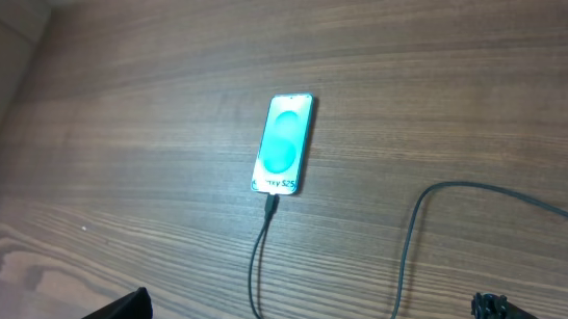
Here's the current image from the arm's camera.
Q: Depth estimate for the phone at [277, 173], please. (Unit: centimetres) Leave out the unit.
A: 45.5
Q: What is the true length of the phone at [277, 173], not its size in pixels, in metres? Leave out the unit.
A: 0.147
